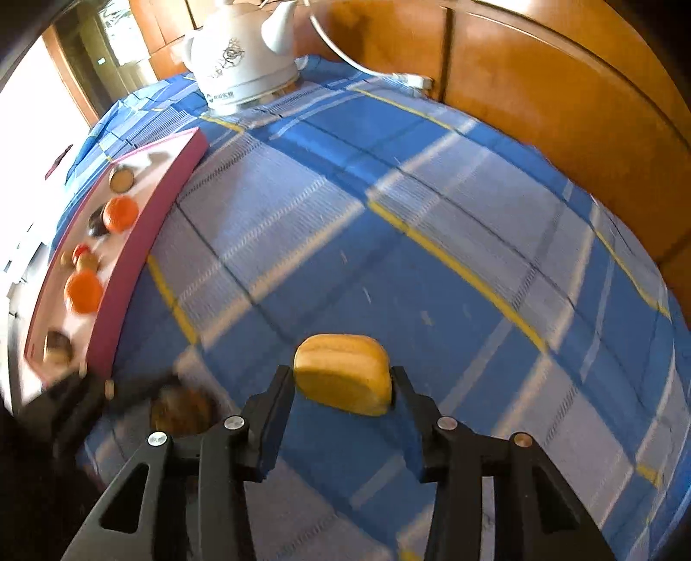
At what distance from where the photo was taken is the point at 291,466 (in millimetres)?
123

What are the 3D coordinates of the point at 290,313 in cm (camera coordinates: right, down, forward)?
(-3.0, 0.7, 15.8)

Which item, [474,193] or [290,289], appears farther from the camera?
[474,193]

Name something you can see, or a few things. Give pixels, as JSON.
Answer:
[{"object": "white kettle", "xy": [244, 56]}]

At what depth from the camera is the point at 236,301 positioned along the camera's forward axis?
163mm

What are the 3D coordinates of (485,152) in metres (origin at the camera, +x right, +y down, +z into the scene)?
(0.145, -0.149, 0.206)

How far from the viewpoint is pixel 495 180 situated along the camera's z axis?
0.627 ft

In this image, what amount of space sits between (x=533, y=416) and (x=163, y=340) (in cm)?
24.9

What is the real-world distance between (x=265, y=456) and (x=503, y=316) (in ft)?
0.506

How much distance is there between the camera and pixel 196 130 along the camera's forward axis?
21.0 centimetres

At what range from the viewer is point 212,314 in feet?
0.526

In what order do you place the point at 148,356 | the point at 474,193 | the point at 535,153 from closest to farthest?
the point at 148,356 < the point at 474,193 < the point at 535,153

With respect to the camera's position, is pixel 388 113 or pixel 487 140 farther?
pixel 388 113

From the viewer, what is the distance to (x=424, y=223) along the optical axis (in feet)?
0.580

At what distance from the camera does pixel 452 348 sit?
14.3 centimetres

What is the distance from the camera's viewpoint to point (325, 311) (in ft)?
0.518

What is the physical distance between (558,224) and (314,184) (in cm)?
21.8

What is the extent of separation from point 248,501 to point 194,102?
557 millimetres
